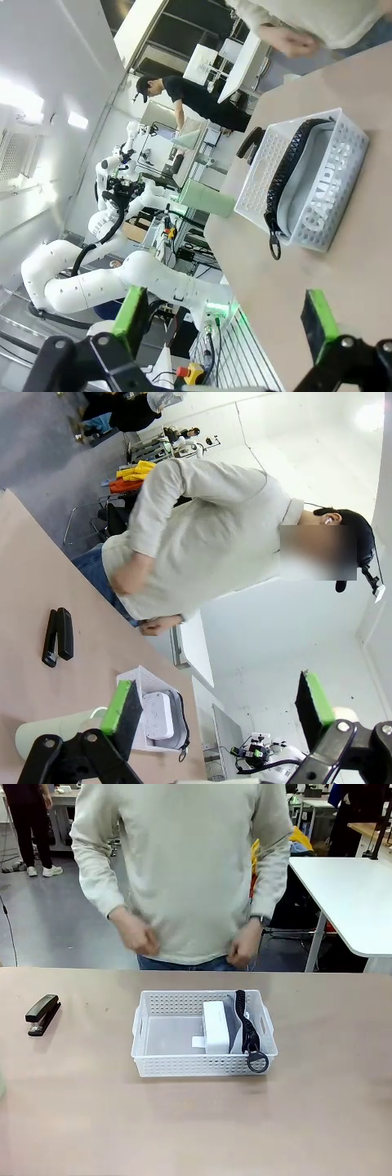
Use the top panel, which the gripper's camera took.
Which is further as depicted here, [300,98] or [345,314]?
[300,98]

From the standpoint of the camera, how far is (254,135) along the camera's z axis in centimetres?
86.9

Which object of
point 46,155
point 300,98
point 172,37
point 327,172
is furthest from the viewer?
point 172,37

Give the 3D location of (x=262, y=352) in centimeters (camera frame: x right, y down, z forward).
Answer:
(14.1, 33.8, 56.2)

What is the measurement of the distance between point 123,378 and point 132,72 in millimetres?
6027

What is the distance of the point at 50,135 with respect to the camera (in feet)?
12.126

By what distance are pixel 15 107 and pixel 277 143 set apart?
2906 millimetres

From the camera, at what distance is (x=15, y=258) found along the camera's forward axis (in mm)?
3781

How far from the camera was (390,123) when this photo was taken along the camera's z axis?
34.5 cm

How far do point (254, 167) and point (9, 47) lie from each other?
8.315 ft

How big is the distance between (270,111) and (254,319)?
0.576 metres

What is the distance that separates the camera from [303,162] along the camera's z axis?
1.373 feet

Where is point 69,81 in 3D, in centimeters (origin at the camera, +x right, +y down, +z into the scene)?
(-170.5, -153.2, 349.8)

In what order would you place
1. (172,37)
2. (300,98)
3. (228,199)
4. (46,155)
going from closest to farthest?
(300,98), (228,199), (46,155), (172,37)

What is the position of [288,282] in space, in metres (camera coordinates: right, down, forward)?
(0.157, 0.147, 0.471)

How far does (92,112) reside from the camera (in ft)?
15.996

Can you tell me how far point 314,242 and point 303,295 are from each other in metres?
0.090

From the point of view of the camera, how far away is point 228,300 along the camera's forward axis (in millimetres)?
944

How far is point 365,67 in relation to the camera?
1.395ft

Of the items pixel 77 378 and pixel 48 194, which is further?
pixel 48 194

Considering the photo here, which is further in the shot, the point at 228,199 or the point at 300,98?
the point at 228,199

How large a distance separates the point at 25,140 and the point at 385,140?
140.34 inches

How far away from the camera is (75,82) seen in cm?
370.3
